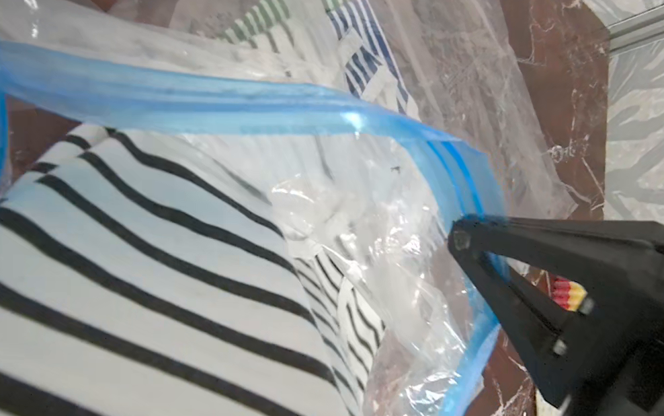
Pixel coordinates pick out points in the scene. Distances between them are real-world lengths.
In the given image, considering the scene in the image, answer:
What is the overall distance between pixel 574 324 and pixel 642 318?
0.077 feet

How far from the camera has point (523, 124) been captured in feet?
1.676

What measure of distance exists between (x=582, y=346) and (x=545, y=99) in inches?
18.75

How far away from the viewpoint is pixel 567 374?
0.543 ft

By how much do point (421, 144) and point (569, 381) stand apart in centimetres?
10.6

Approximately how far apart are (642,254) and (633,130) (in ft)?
2.182

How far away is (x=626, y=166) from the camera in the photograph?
0.687m

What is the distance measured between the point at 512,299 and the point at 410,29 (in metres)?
0.291

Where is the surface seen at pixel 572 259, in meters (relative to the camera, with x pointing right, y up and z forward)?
(0.090, -0.018, 0.161)

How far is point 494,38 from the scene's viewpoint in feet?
1.631

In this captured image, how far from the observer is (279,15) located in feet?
1.092

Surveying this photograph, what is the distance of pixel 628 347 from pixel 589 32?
0.639 m

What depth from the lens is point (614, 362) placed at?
152mm

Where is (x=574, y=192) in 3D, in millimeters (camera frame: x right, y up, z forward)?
(331, 18, 601)

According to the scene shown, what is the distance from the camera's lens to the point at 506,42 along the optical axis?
0.507 metres

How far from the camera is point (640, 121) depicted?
27.05 inches

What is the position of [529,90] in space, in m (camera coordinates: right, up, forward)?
(0.239, 0.129, 0.546)

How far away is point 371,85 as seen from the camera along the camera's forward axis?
1.218 ft
